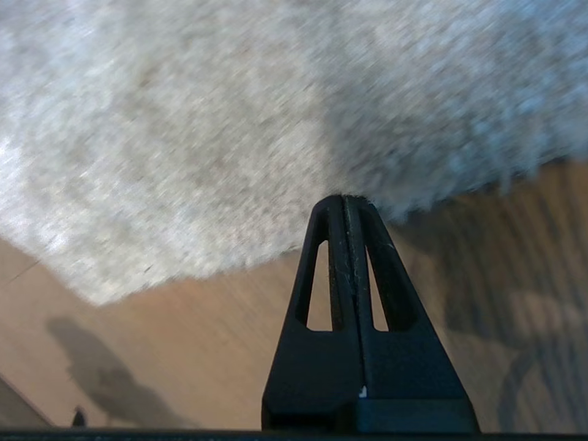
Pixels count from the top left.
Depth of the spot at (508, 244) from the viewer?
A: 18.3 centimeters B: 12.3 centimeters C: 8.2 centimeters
B
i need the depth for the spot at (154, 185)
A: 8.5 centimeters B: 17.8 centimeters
B
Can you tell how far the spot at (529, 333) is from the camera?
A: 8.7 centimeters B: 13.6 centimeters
B
